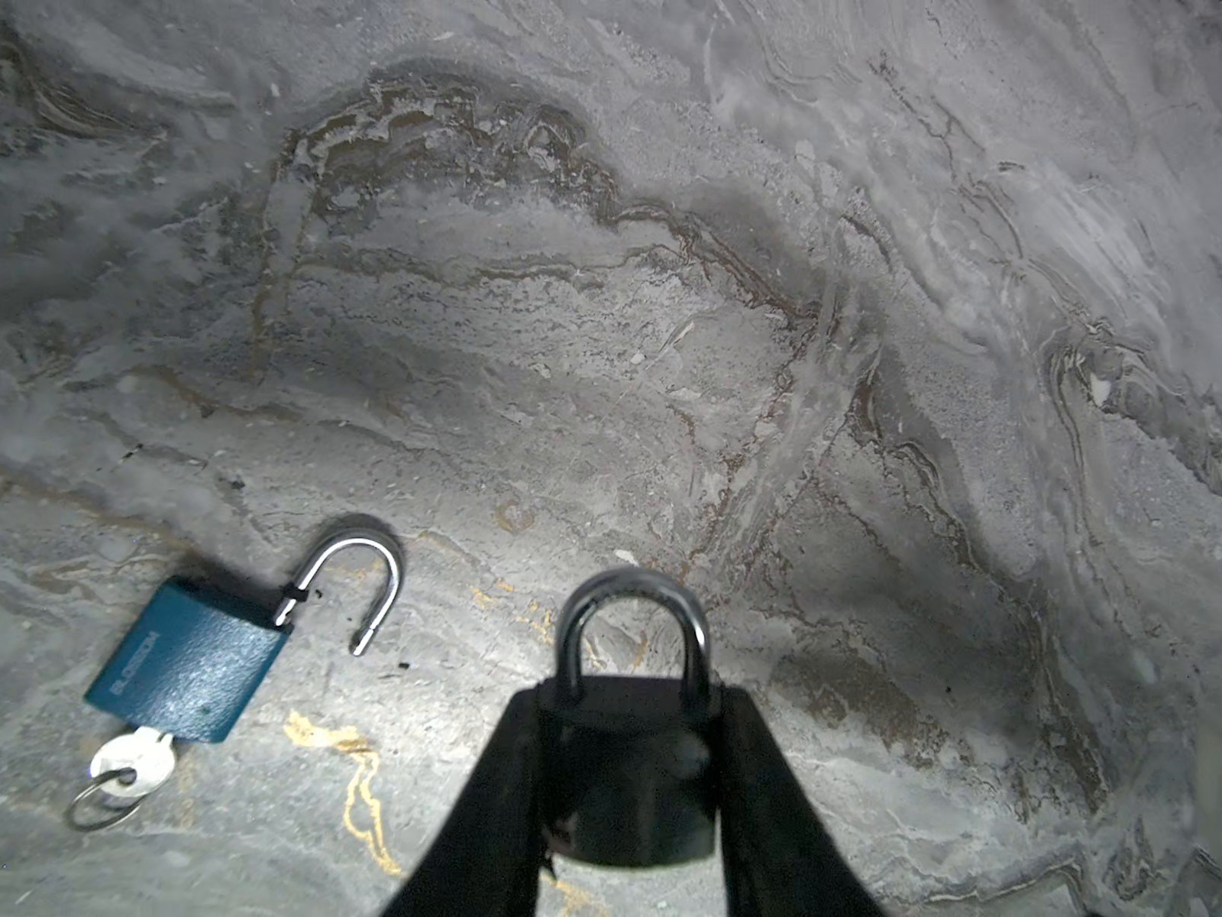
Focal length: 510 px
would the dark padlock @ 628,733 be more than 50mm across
no
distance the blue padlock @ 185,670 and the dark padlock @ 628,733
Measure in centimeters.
Close to 15.1cm.
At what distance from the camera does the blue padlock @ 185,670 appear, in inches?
Close to 5.9in.
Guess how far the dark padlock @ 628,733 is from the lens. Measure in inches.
3.1in.
